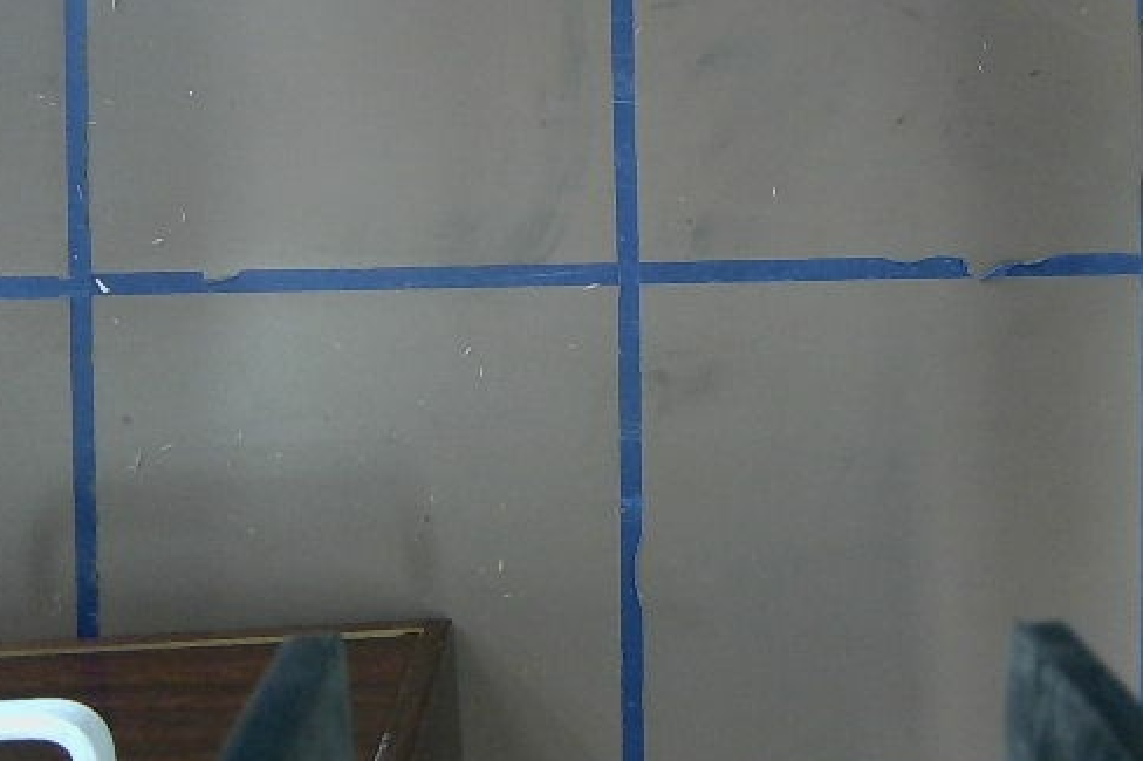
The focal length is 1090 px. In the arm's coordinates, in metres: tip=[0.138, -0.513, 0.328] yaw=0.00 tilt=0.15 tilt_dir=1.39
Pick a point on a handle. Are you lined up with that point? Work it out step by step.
Handle: pixel (59, 722)
Where the gripper would land: (603, 425)
Gap right in the picture ~ -0.184 m
Gap up in the picture ~ -0.080 m
Picture right, in the arm's axes = (cos(yaw), sin(yaw)) = (cos(0.00), sin(0.00)) = (1.000, 0.000)
Picture up, in the arm's axes = (-sin(yaw), cos(yaw)) = (0.000, 1.000)
Move = gap right * picture right + gap up * picture up = -0.184 * (1.000, 0.000) + (-0.080) * (0.000, 1.000) = (-0.184, -0.080) m
Goal = tip + move = (0.138, -0.513) + (-0.184, -0.080) = (-0.046, -0.593) m
Length of the move = sqrt((-0.184)**2 + (-0.080)**2) = 0.201 m
Lined up (within 0.02 m)? 0.201 >= 0.02, so no
